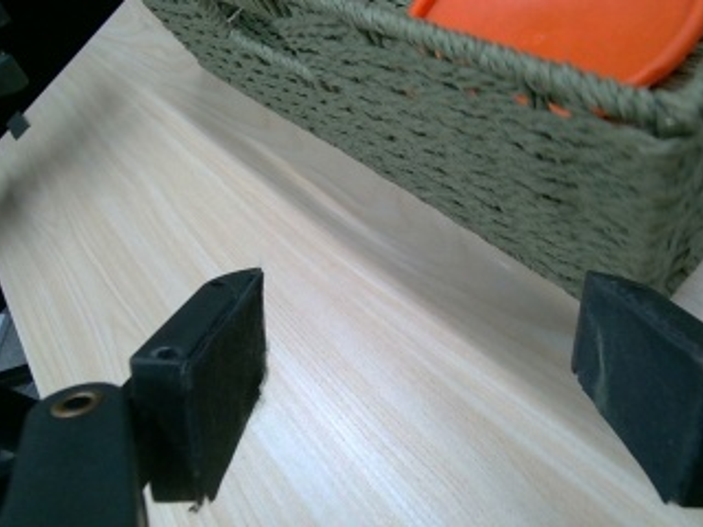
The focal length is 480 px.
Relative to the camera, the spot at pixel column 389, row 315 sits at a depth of 23 centimetres.
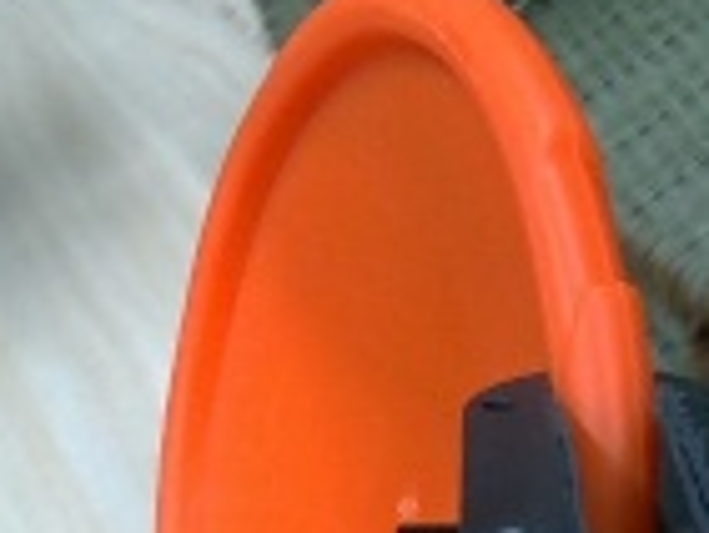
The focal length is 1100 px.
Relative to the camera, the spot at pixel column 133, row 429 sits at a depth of 39 centimetres.
